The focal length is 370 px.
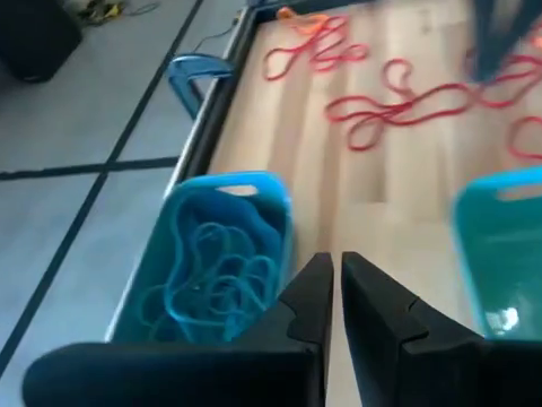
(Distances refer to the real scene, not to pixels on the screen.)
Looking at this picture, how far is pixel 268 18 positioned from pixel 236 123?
0.689 ft

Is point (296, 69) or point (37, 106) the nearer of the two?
point (296, 69)

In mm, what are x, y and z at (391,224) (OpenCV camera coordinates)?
(95, 16, 281)

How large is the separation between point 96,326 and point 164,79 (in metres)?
1.540

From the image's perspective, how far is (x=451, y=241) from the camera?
255 mm

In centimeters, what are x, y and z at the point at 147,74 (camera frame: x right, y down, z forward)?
(-79.6, -84.1, 246.8)

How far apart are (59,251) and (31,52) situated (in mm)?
1824

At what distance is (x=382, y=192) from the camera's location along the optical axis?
0.300 metres

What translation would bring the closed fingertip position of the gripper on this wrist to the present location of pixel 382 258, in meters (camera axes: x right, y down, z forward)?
(0.063, 0.021, 0.159)

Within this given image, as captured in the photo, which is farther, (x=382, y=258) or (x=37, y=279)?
(x=37, y=279)

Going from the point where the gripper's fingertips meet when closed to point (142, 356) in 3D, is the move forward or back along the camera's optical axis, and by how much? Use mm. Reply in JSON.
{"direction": "back", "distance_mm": 72}

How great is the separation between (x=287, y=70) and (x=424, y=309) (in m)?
0.422

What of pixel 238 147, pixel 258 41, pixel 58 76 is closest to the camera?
pixel 238 147

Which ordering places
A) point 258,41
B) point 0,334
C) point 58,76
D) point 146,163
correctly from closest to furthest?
1. point 258,41
2. point 0,334
3. point 146,163
4. point 58,76

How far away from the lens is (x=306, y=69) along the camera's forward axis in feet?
1.431

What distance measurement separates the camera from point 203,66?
1.485 ft

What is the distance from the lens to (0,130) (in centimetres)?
268.7

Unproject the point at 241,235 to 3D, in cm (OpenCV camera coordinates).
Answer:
(-2.2, 2.5, 28.8)

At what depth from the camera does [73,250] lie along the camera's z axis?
5.644 feet

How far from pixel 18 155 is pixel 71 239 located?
3.311 ft

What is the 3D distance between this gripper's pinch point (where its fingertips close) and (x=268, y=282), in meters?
0.159

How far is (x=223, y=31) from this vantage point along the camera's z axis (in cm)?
247.7

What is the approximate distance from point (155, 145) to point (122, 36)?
150.2 centimetres

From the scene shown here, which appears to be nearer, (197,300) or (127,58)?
(197,300)

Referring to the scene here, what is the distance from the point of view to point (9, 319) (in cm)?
161.3

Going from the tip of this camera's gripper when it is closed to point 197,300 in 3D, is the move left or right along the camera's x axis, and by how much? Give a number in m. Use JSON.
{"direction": "left", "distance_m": 0.073}

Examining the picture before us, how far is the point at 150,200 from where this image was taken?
173.4 cm
